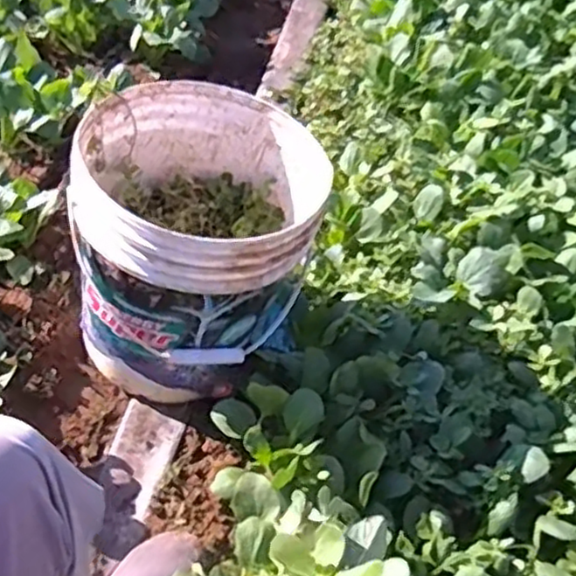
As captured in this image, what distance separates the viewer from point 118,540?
872mm

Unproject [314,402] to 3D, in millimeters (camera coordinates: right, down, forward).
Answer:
(27, 152, 907)

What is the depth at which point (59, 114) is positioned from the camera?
127.6cm

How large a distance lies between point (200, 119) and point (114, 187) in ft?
0.500

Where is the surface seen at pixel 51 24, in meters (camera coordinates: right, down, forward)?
(-0.526, -0.573, 1.497)

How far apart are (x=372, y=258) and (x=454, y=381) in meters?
0.256

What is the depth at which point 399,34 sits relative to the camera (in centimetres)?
157.7

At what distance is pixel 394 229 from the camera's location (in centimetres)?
118.1

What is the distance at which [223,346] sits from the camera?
0.931 m

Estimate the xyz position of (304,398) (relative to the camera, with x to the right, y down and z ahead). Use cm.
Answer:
(1.5, 14.7, 91.0)

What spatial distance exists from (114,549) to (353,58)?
115.3cm

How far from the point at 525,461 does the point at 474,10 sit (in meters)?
1.154

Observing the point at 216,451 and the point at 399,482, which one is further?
the point at 216,451

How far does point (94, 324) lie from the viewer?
94.7cm

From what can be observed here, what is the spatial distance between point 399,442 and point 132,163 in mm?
517

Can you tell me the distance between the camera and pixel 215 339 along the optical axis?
36.04 inches

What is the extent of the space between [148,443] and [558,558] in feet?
1.746

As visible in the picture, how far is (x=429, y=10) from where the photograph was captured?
1678 mm

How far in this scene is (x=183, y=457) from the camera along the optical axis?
0.958 meters
